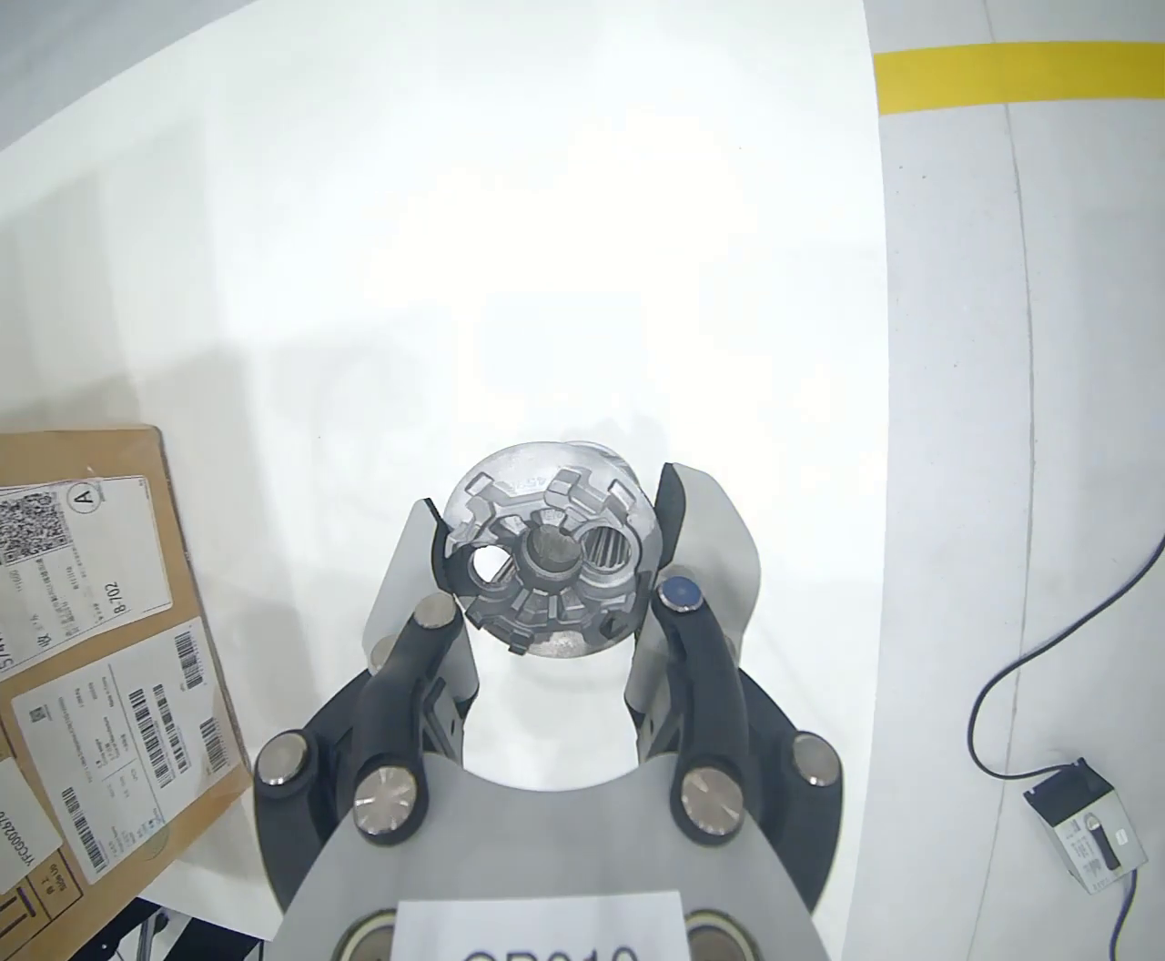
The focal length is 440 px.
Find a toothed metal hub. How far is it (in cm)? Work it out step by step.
Location: (568, 511)
Edge pixels: (544, 442), (564, 656)
Size in pixels = √((564 − 544)² + (656 − 442)²) = 215 px
Actual size ≈ 5.1 cm
Distance from the camera = focal length × actual size ÷ size in pixels = 440 × 5.1 ÷ 215 = 10.4 cm
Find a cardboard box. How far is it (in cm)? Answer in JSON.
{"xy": [123, 755], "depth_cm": 19.5}
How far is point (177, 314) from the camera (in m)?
0.216
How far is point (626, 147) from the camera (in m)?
0.170
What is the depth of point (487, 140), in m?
0.178
